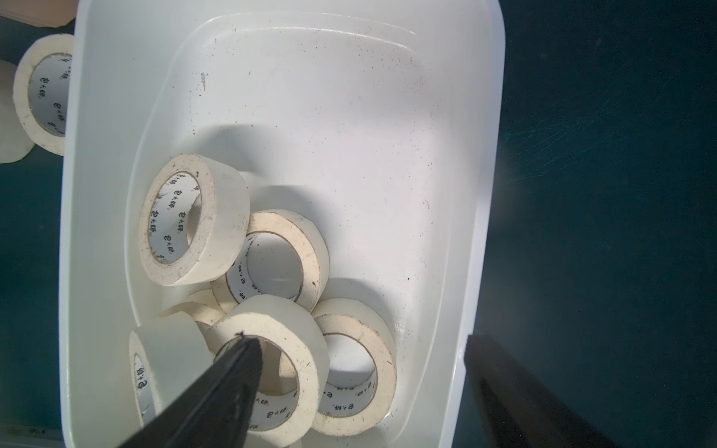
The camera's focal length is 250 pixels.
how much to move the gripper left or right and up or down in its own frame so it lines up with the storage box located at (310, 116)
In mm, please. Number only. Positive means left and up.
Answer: 52, 58
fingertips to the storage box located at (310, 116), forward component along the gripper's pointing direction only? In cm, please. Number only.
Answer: 22.1
